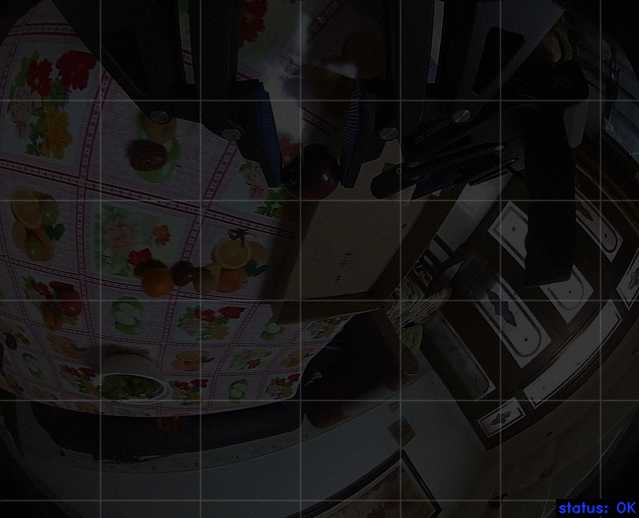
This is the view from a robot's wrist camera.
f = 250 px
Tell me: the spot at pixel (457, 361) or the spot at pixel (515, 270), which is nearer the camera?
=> spot at pixel (515, 270)
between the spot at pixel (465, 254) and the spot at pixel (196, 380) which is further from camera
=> spot at pixel (465, 254)
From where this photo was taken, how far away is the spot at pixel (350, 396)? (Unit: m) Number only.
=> 1.36
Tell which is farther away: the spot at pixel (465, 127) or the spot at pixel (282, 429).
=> spot at pixel (282, 429)
